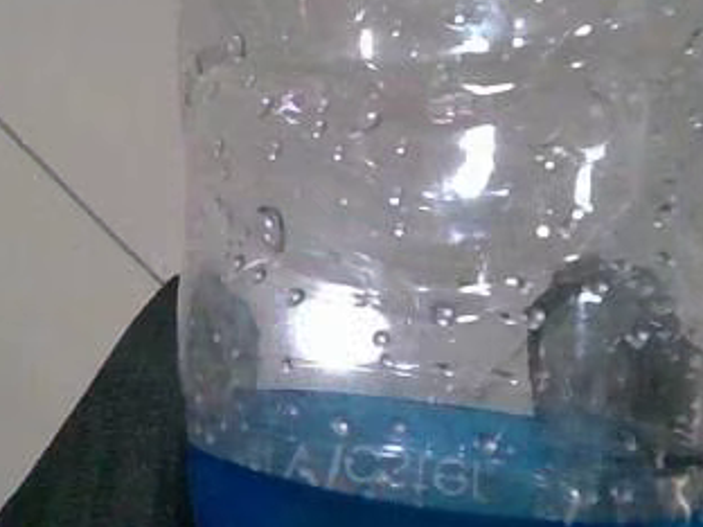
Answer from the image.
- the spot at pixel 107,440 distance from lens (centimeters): 7.0
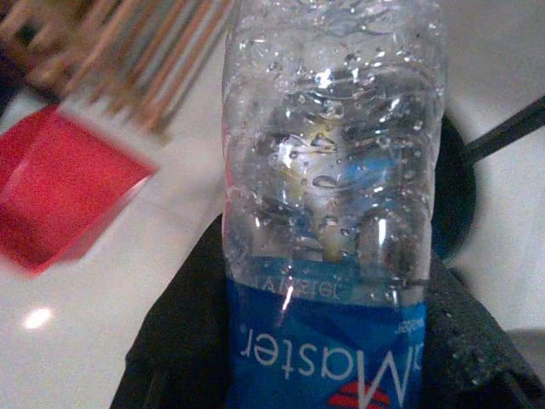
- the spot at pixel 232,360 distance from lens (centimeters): 6.3
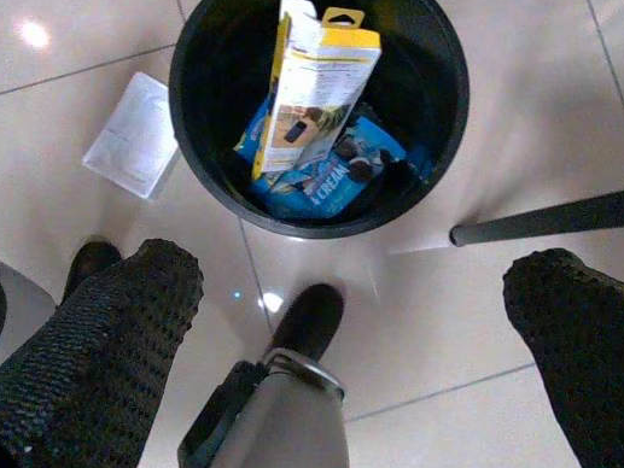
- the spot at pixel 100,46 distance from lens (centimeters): 62.9
